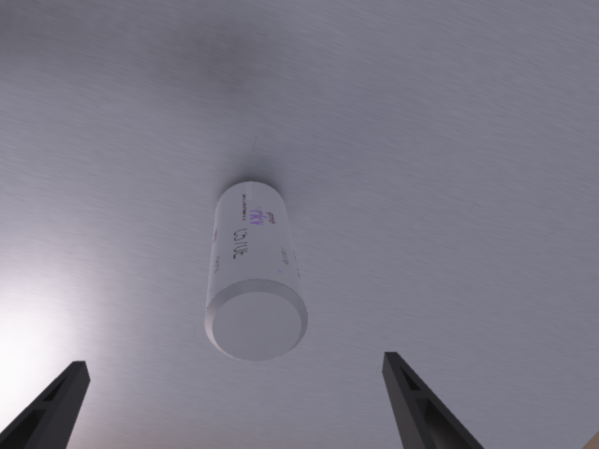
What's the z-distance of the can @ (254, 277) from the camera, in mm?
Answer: 219
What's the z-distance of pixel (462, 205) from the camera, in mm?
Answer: 363
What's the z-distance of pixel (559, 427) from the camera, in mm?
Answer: 508
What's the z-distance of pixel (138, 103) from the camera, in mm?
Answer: 296
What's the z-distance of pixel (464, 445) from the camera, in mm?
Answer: 111
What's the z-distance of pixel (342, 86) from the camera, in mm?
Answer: 308
